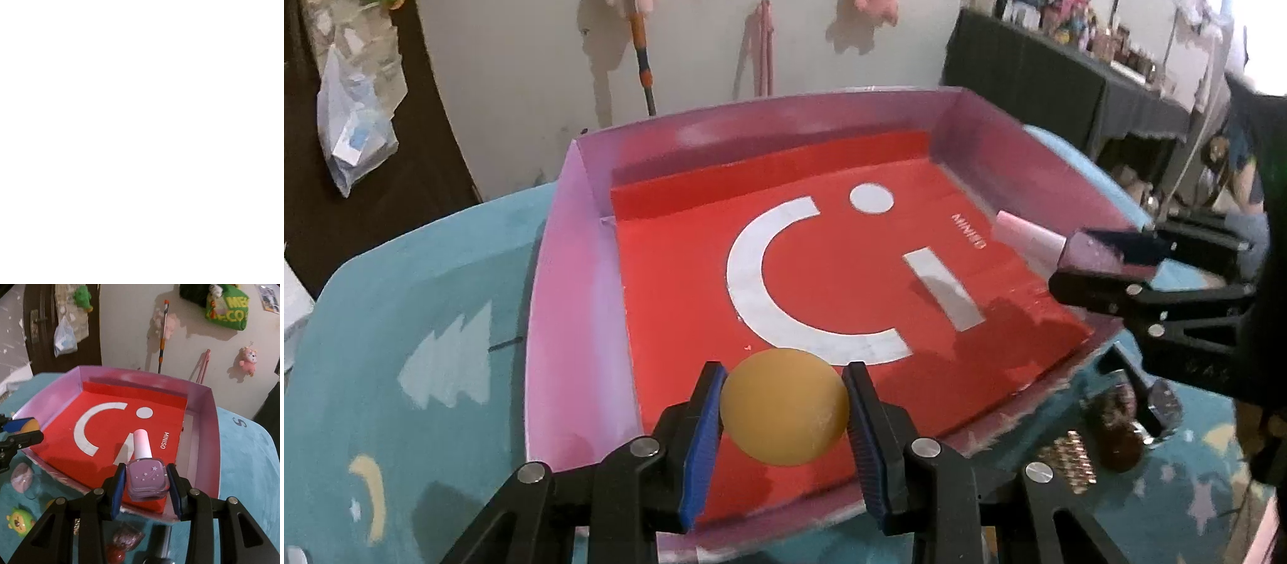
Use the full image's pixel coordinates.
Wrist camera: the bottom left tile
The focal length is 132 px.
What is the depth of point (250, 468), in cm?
18.4
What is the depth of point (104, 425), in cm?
23.4
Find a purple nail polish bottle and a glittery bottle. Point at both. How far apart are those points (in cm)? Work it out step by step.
Purple nail polish bottle: pixel (148, 477), depth ≈ 10.2 cm
Glittery bottle: pixel (127, 538), depth ≈ 10.1 cm
Offset in the image plane ≈ 7.2 cm
Depth offset = 10.2 - 10.1 = 0.1 cm
Total distance = √(offset in the image plane² + depth offset²) = √(7.2² + 0.1²) = 7.2 cm
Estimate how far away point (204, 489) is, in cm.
13.6
